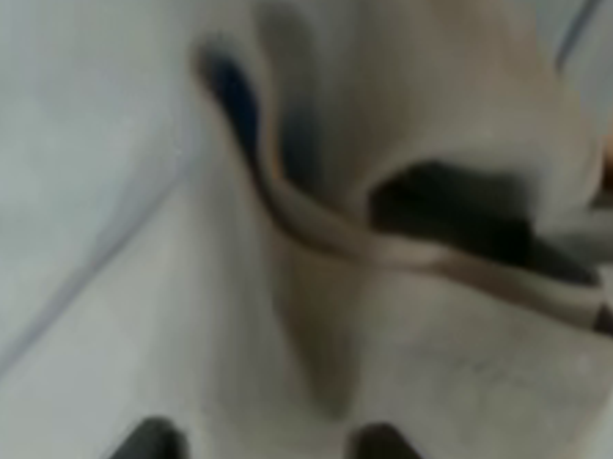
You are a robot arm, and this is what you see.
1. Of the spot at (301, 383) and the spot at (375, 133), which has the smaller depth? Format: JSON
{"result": "spot at (375, 133)"}
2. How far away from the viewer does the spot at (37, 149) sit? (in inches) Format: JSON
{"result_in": 6.8}
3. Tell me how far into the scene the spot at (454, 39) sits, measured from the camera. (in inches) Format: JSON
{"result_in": 6.1}
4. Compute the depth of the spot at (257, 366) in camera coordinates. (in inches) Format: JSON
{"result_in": 7.6}
